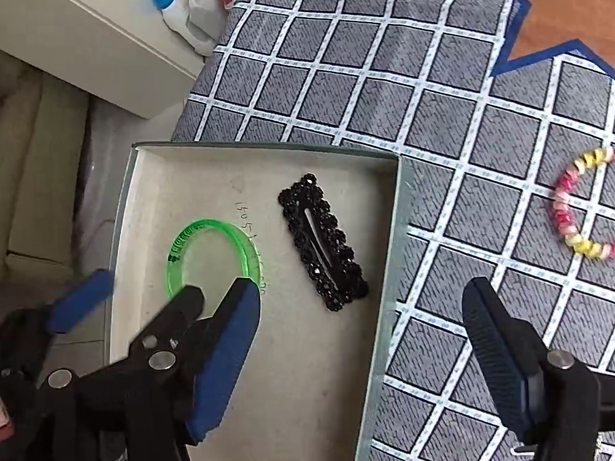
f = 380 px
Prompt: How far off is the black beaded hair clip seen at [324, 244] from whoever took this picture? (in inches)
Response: 8.4 inches

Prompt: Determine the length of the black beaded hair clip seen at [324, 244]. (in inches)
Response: 3.2 inches

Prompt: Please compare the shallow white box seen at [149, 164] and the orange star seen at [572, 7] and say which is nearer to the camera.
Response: The orange star

